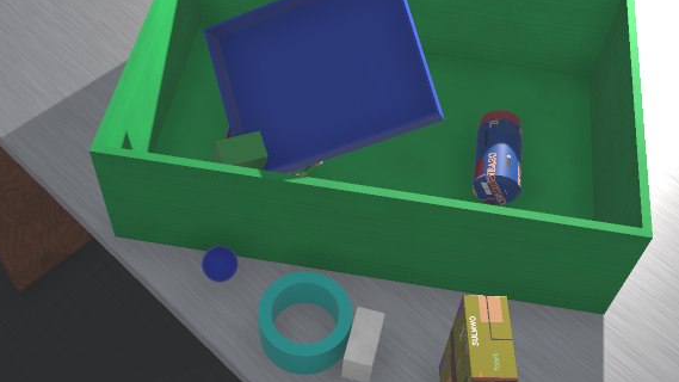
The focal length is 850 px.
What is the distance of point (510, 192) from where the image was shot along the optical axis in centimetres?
107.3

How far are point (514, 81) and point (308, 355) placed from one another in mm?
541

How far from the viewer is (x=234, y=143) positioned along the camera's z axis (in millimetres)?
977

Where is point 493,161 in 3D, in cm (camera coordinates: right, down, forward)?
(19.3, -3.7, 107.2)

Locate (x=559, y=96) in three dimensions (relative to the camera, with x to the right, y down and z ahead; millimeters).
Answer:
(314, -136, 1223)

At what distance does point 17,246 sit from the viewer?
5.702 feet

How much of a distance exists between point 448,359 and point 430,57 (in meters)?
0.51

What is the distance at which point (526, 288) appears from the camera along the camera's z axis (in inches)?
39.44

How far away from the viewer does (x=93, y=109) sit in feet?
3.84

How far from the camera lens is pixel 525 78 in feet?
4.07

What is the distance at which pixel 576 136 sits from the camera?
1180 mm

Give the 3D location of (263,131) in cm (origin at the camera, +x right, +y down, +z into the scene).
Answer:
(-9.3, -7.2, 103.5)

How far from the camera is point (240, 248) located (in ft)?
3.38

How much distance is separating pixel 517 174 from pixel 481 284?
154mm

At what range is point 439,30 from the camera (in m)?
1.22
